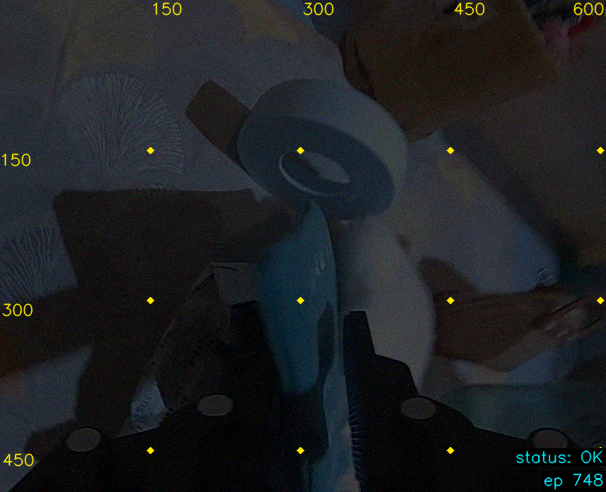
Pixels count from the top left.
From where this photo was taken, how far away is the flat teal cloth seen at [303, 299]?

approximately 102 mm

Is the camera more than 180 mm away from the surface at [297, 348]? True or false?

false

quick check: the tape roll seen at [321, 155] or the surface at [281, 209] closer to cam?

the tape roll seen at [321, 155]

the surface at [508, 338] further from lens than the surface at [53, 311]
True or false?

true

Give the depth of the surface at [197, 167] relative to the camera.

approximately 167 mm

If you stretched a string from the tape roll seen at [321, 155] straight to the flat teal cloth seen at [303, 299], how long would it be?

approximately 75 mm

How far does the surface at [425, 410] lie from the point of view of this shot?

approximately 80 mm

